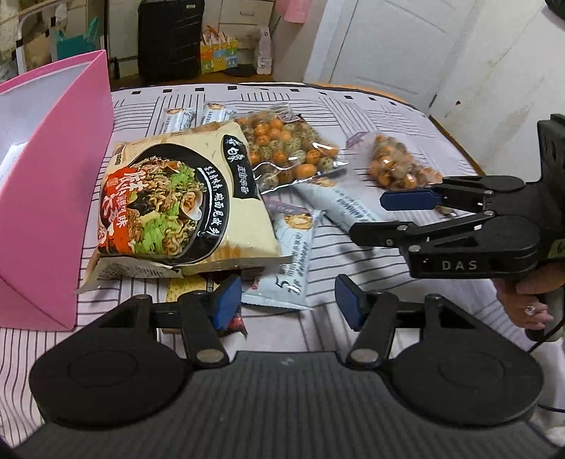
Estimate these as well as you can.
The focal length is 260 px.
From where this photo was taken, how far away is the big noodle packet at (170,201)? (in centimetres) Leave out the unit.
15.6
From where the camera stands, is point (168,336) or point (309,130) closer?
point (168,336)
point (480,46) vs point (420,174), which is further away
point (480,46)
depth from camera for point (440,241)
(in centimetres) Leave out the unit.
13.2
